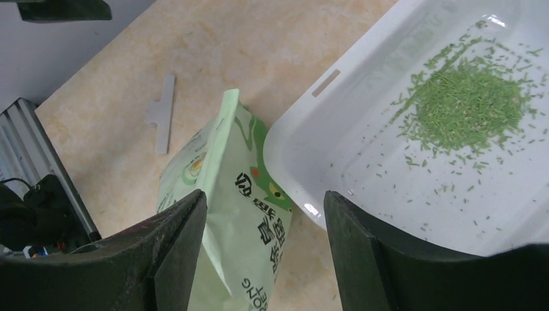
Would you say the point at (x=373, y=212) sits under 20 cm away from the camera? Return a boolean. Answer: False
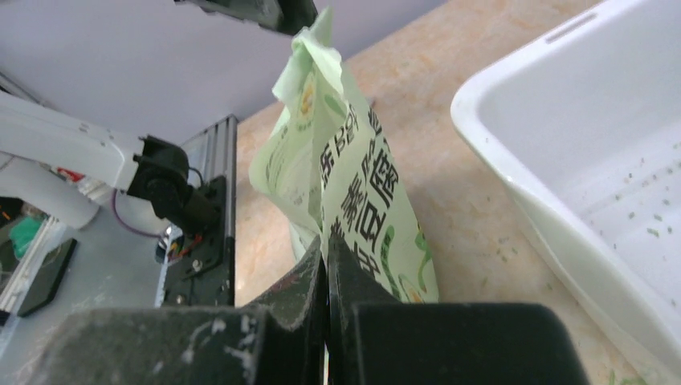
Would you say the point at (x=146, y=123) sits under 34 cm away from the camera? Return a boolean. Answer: False
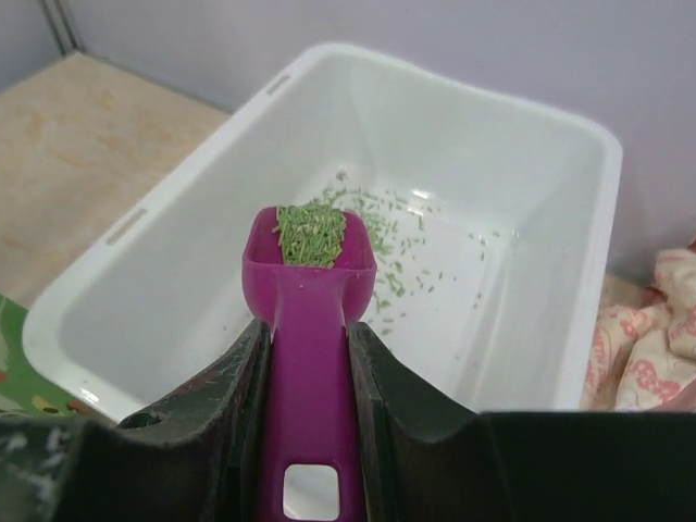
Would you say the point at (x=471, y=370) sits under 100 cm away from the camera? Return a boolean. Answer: True
